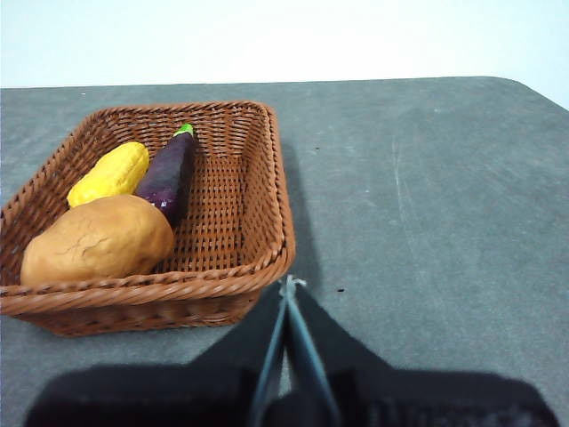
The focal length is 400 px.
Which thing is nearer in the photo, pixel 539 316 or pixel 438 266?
pixel 539 316

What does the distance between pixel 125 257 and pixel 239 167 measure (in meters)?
0.204

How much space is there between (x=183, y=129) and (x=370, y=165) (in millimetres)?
208

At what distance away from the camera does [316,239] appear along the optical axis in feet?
1.118

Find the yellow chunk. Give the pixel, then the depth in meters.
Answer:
(111,172), 0.331 meters

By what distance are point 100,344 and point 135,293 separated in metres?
0.076

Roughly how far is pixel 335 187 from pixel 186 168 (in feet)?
0.493

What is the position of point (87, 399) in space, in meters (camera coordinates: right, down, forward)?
(-0.026, 0.024, 0.051)

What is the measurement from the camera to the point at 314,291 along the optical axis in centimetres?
29.1

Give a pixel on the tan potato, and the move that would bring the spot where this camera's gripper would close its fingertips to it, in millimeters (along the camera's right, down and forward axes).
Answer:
[99,239], offset (-115, -13, 115)

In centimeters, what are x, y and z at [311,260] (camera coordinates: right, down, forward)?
(1.6, 3.8, 31.9)

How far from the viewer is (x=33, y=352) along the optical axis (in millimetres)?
250

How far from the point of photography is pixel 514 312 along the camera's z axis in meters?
0.274

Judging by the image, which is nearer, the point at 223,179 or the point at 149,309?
the point at 149,309

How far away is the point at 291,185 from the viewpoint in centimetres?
41.5

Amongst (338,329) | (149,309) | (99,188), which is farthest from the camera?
(99,188)

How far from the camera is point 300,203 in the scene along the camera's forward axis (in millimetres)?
387

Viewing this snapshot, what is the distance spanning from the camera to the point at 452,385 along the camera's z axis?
0.055 metres

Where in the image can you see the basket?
[257,223]

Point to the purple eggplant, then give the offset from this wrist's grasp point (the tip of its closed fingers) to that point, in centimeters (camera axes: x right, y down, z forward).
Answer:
(170, 173), offset (-10.2, -6.2, 21.2)

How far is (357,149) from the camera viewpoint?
48.8 cm
